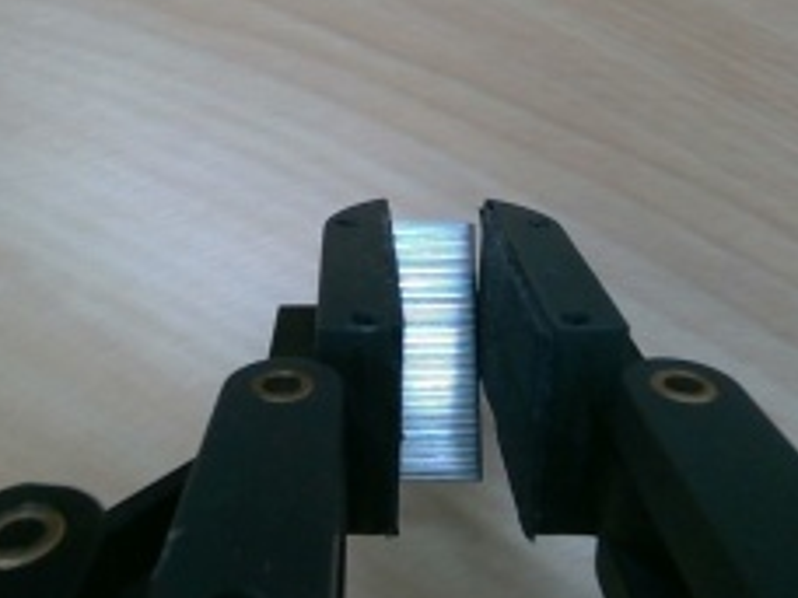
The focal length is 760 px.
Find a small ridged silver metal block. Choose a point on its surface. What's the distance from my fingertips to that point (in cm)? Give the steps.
Where the fingertips would meet: at (429, 260), depth ≈ 11.2 cm
Small ridged silver metal block: at (439, 340), depth ≈ 9.7 cm
Ahead = object depth - fingertip depth = 9.7 - 11.2 = -1.5 cm
Right of the fingertips ≈ 0.0 cm
Down from the fingertips ≈ 0.9 cm
Straight-line distance = sqrt(ahead^2 + right^2 + down^2) = sqrt((-1.5)^2 + 0.0^2 + 0.9^2) = 1.7 cm
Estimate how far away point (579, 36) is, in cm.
15.5
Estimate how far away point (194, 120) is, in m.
0.153
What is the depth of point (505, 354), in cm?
8.6
